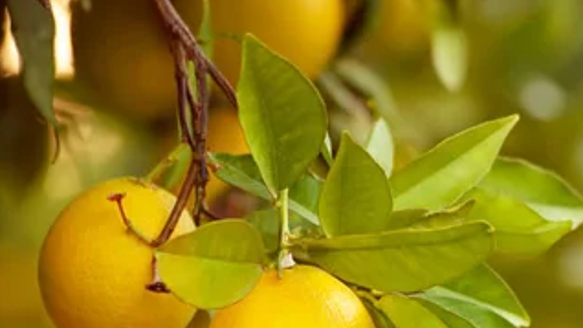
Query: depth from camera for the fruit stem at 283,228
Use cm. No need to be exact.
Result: 79 centimeters
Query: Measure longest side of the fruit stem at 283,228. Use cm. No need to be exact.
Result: 3 centimeters
